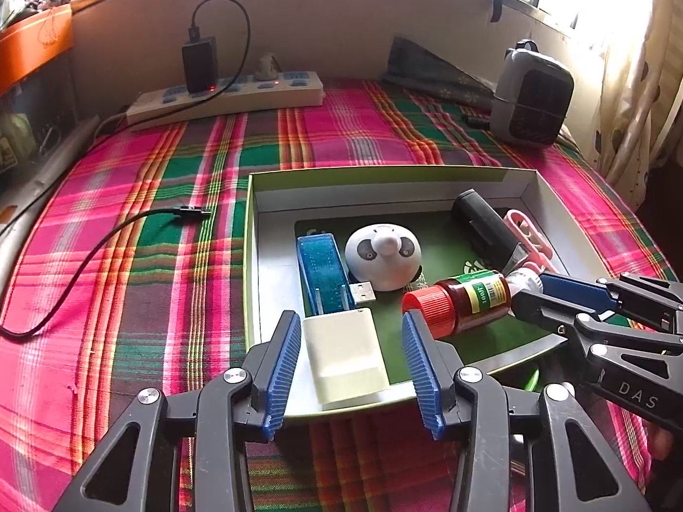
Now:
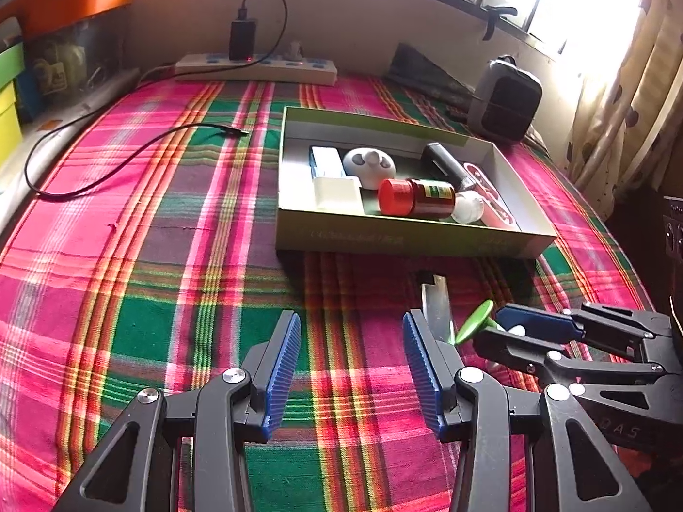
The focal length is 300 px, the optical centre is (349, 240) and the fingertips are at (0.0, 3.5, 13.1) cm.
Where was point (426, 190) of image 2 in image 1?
[472, 300]
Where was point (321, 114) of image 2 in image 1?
[304, 174]
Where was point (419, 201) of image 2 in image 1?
[463, 317]
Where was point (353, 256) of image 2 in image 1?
[373, 419]
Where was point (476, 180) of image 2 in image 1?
[525, 237]
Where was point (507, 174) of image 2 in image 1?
[555, 209]
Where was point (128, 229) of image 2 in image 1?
[89, 395]
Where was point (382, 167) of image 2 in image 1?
[402, 256]
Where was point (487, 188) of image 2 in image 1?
[539, 245]
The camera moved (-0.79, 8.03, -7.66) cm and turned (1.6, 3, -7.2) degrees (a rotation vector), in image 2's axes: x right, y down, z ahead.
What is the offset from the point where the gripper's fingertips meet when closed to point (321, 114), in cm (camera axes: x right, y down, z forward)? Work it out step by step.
Same point in image 1: (304, 174)
Lens distortion: too large to triangulate
Estimated depth ≈ 26.9 cm
Right of the camera ≈ -2.7 cm
Down from the camera ≈ -12.2 cm
Offset = (right, down, depth) - fingertips = (-2.7, -12.2, 26.9) - (0.0, 3.5, 13.1) = (-2.7, -15.7, 13.8) cm
Would closing now pinch that exact spot? no
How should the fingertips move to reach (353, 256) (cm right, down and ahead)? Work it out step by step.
Same point in image 1: (373, 419)
Lens distortion: too large to triangulate
Estimated depth ≈ 20.1 cm
Right of the camera = (x - centre x) · depth / focal length = (353 - 349) · 20.1 / 300 = 0.3 cm
Down from the camera = (y - centre y) · depth / focal length = (256 - 240) · 20.1 / 300 = 1.1 cm
Offset = (right, down, depth) - fingertips = (0.3, 1.1, 20.1) - (0.0, 3.5, 13.1) = (0.3, -2.4, 7.0) cm
Would closing now pinch that exact spot? no
